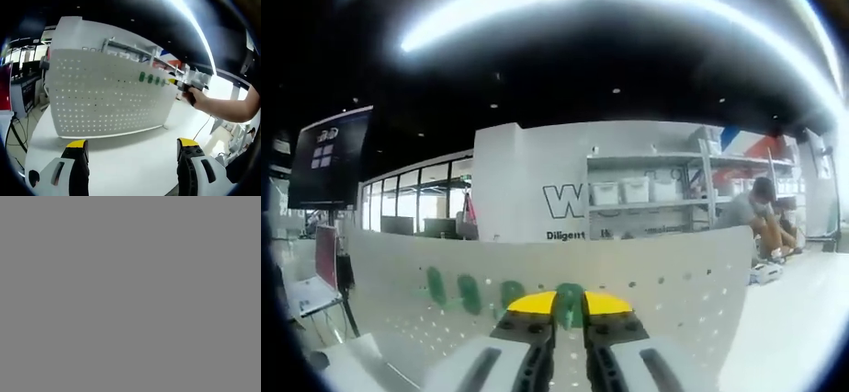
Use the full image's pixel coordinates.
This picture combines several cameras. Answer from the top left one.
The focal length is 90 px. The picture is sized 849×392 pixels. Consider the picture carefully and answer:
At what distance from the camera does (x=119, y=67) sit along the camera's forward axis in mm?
303

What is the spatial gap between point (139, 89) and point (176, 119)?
2.103ft

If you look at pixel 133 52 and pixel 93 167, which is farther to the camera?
pixel 133 52

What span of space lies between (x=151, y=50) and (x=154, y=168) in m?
3.190

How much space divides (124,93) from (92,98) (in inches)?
5.24

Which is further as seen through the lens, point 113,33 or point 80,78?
point 113,33

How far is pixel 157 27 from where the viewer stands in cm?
190.8

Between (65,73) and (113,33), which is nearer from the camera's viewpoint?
(65,73)

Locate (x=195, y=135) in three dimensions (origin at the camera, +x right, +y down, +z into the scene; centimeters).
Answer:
(54.1, 30.2, 53.5)

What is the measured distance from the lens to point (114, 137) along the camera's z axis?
410mm

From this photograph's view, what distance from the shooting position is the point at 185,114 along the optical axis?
38.42 inches

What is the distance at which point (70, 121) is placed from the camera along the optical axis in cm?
28.1

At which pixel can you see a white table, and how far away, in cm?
[130, 155], 32.2 cm

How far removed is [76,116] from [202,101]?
503mm

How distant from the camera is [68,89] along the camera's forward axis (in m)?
0.240

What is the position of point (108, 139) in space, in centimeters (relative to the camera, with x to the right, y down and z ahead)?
(-11.8, 19.4, 38.8)

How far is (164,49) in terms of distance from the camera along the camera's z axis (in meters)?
3.214

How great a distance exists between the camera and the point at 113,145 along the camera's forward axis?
35.8 cm

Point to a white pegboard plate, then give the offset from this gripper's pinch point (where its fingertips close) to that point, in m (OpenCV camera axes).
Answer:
[101, 98], offset (-0.111, -0.056, 0.191)
